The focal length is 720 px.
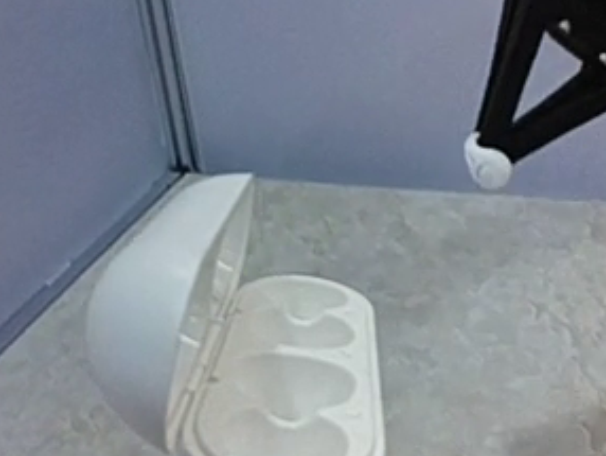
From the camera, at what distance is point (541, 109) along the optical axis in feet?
0.94

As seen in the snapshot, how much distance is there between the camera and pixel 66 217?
0.76 metres

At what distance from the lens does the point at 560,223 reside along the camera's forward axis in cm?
71.0

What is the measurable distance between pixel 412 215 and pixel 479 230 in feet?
0.26

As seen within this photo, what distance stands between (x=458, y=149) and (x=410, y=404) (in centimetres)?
41.2

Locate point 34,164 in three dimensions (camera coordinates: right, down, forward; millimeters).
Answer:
(-275, -61, 703)

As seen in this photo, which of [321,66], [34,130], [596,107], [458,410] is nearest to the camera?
[596,107]

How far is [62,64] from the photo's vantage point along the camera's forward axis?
0.73 m

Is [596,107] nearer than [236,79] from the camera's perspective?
Yes

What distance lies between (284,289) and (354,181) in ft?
2.65

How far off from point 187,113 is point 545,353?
0.58m

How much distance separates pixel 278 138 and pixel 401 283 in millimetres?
327

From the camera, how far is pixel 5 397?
22.43 inches

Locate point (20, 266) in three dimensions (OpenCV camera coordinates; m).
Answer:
(-0.287, 0.044, 0.697)

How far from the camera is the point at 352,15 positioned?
2.618 ft

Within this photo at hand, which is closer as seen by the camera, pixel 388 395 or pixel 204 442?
pixel 204 442

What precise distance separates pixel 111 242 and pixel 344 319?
2.361ft

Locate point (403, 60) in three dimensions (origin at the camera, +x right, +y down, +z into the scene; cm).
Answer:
(11.6, -19.0, 80.4)

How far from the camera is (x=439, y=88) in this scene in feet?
2.65

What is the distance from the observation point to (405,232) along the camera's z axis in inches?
29.00

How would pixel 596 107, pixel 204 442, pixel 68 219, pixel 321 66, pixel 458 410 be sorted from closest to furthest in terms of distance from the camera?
1. pixel 204 442
2. pixel 596 107
3. pixel 458 410
4. pixel 68 219
5. pixel 321 66

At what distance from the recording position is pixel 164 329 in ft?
0.27

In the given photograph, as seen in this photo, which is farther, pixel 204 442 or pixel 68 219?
pixel 68 219
